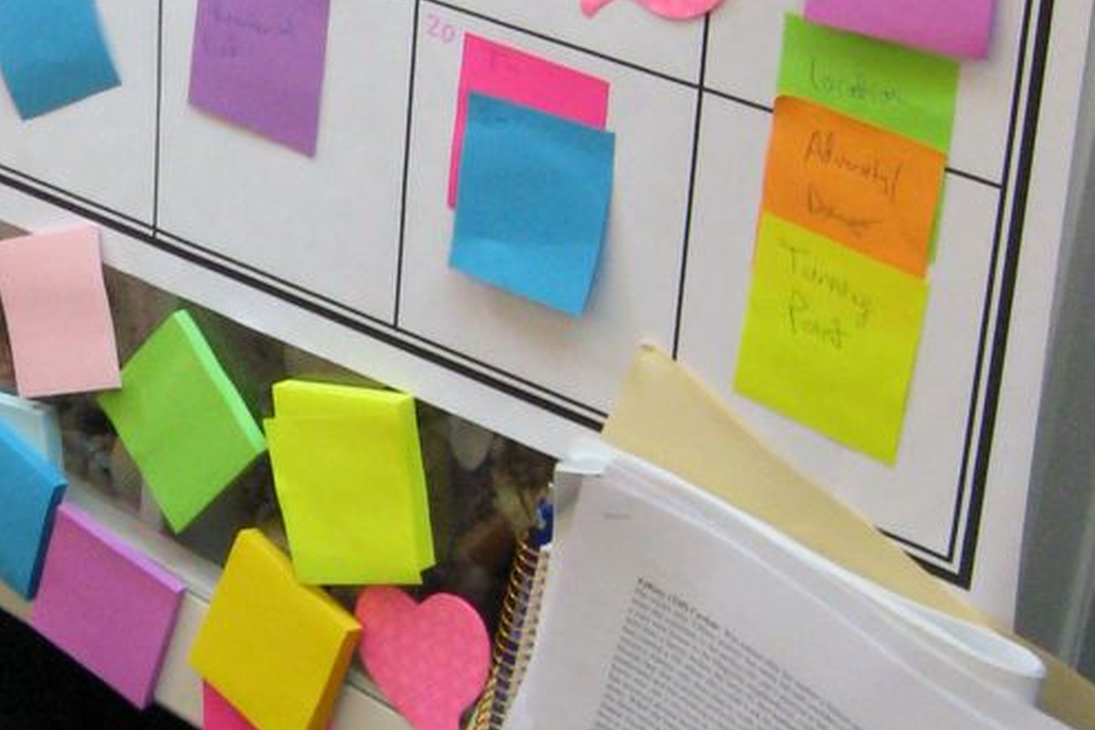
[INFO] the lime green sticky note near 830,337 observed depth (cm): 121
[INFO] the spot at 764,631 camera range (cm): 120
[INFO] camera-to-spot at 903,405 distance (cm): 120
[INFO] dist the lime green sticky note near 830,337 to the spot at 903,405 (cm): 4
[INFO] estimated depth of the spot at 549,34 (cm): 127
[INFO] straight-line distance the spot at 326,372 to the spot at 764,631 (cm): 25
